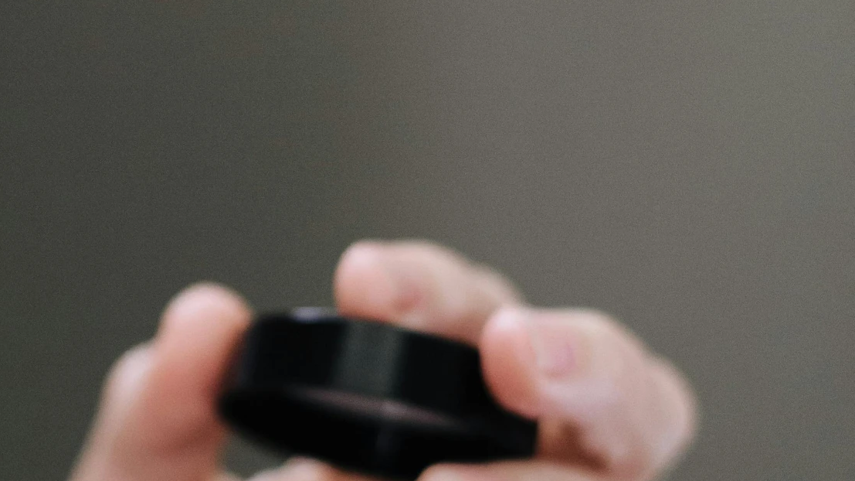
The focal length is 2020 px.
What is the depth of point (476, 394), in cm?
41.1
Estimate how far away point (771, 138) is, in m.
0.399
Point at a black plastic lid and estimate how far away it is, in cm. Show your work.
Pixel: (368, 397)
Edges: (229, 369), (534, 431)
Size in pixels = √((534 − 229)² + (431 − 369)²) = 311 px
Actual size ≈ 6.4 cm
Distance = focal length × actual size / size in pixels = 2020 × 6.4 / 311 = 41.6 cm
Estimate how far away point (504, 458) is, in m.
0.425
